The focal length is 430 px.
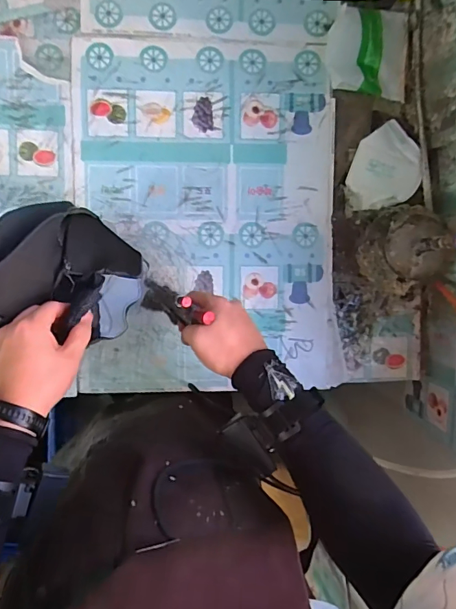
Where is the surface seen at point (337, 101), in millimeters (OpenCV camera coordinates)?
(172, -318, 680)

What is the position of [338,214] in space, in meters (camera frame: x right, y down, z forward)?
(0.173, -0.140, 0.675)

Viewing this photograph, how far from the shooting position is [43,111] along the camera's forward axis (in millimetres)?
647

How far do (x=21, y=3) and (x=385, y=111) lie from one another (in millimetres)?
573

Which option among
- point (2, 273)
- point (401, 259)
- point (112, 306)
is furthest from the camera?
point (112, 306)

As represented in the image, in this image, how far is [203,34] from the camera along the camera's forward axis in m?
0.66

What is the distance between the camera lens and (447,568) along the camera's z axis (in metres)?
0.29

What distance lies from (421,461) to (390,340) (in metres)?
0.23

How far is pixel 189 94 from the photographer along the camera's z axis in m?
0.66

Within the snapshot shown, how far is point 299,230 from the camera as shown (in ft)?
2.22

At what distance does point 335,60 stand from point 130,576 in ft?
2.23

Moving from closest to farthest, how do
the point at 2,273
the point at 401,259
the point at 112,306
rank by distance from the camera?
1. the point at 2,273
2. the point at 401,259
3. the point at 112,306

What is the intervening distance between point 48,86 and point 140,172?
181mm

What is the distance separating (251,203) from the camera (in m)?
0.67

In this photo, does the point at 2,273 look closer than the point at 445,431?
Yes

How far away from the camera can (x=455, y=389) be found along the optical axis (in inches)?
24.69

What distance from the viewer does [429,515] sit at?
0.68 meters

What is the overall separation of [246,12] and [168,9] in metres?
0.12

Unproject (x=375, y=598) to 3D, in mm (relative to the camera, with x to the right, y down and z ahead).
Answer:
(131, 262, 376)

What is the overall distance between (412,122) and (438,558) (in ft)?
2.01

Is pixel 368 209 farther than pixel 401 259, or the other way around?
pixel 368 209

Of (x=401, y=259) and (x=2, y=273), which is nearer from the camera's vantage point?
(x=2, y=273)

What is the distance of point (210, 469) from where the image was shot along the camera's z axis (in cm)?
47.1
